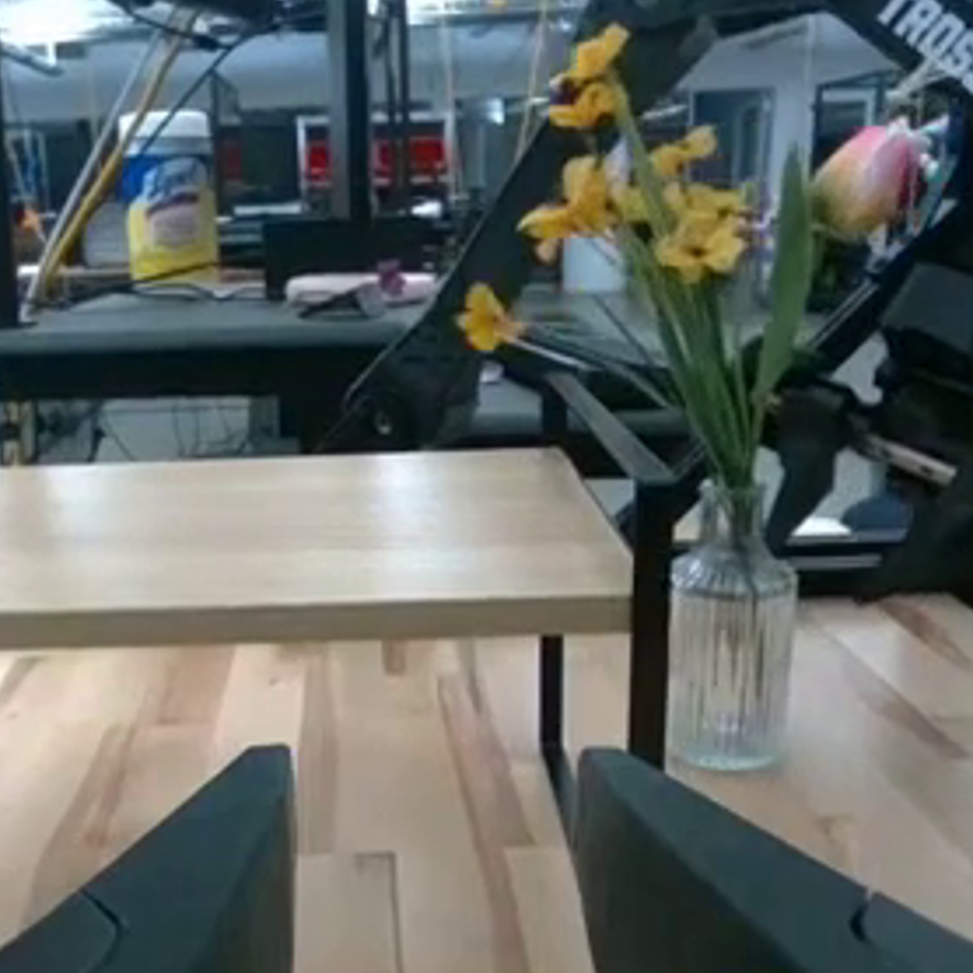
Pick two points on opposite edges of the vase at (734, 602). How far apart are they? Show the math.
Real size ≈ 13.2 cm
Endpoints: (726, 769), (740, 489)
Size in pixels = √((740 - 726)² + (769 - 489)²) = 280 px
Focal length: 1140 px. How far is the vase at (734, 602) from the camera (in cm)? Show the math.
Depth = focal length · real size / size in pixels = 1140 · 13.2 / 280 = 53.7 cm
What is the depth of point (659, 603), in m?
0.312
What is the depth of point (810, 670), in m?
0.628
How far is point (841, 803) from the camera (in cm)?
49.2
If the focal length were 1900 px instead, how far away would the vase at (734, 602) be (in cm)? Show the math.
Depth = focal length · real size / size in pixels = 1900 · 13.2 / 280 = 89.6 cm
